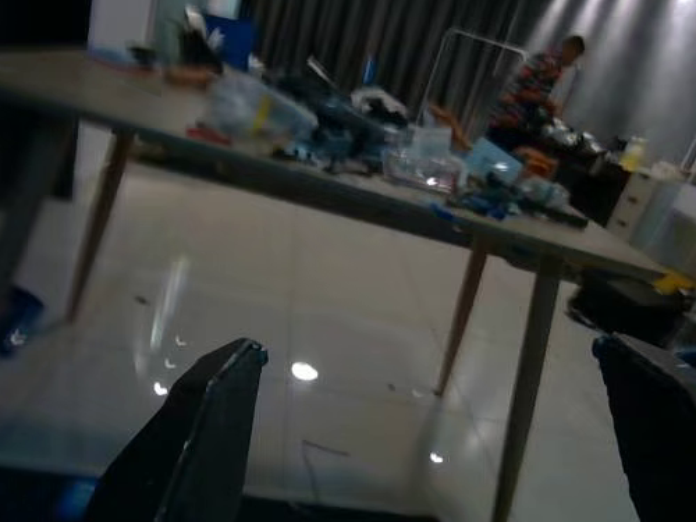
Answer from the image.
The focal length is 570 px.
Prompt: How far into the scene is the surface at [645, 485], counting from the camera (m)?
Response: 0.083 m

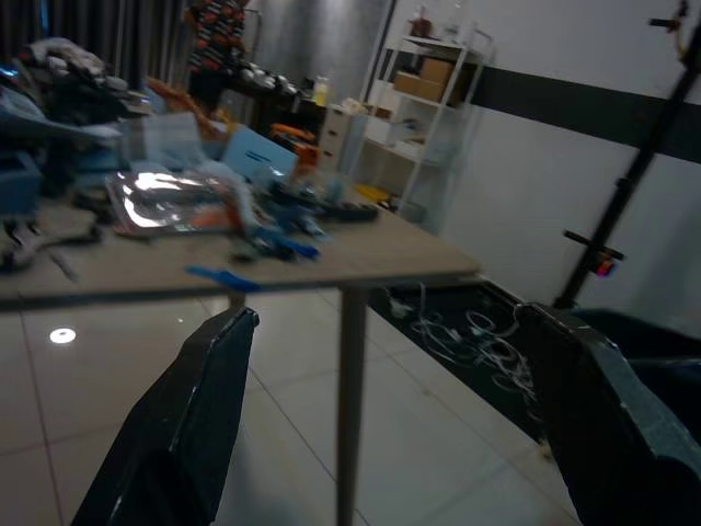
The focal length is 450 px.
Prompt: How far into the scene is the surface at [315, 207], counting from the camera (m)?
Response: 0.648 m

